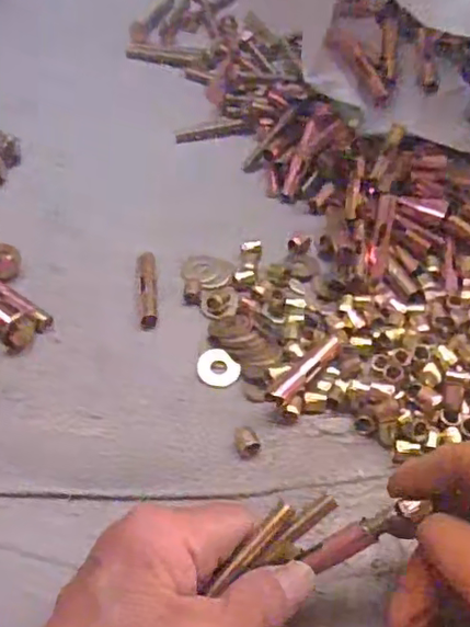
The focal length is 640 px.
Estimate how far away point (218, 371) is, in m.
0.32
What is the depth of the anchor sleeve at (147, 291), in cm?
34.1
